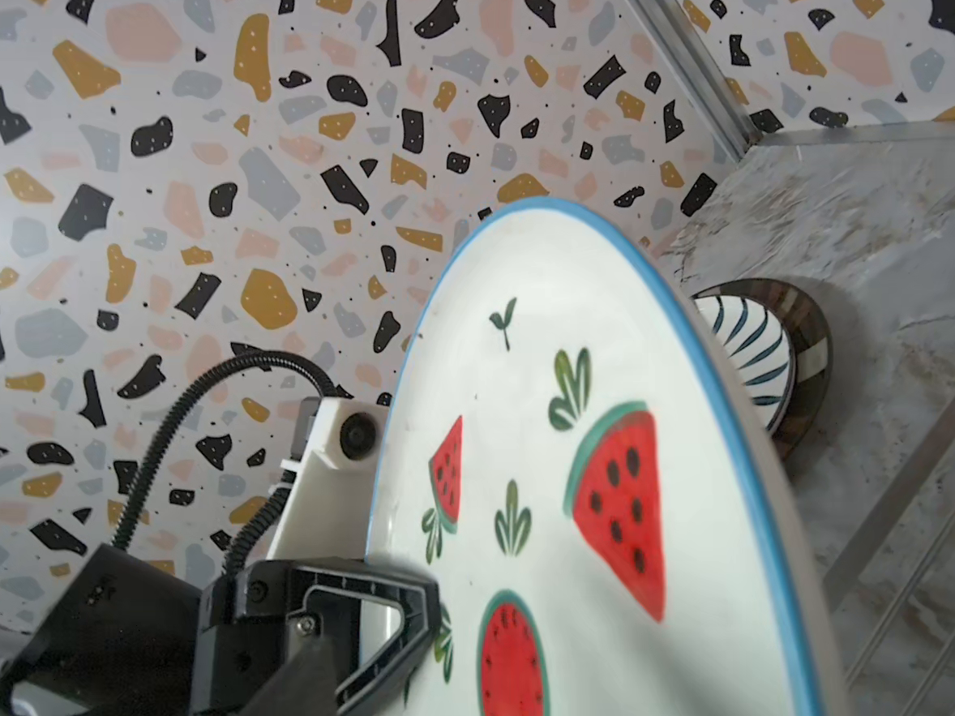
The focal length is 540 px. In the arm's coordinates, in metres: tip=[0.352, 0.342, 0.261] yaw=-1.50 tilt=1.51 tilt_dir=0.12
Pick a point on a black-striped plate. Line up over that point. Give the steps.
Black-striped plate: at (752, 353)
Where the gripper would land: (597, 712)
Offset right in the image ≈ 0.048 m
Offset up in the image ≈ 0.310 m
Image right, in the arm's axes = (cos(yaw), sin(yaw)) = (cos(-1.50), sin(-1.50)) = (0.071, -0.997)
Image up, in the arm's axes = (-sin(yaw), cos(yaw)) = (0.997, 0.071)
Move = offset right × image right + offset up × image up = 0.048 × (0.071, -0.997) + 0.310 × (0.997, 0.071) = (0.312, -0.026) m
New position = tip + move = (0.352, 0.342) + (0.312, -0.026) = (0.664, 0.316) m
Length of the move = √(0.312² + (-0.026)²) = 0.313 m
Lined up to begin with (within 0.02 m)? 0.313 ≥ 0.02, so no
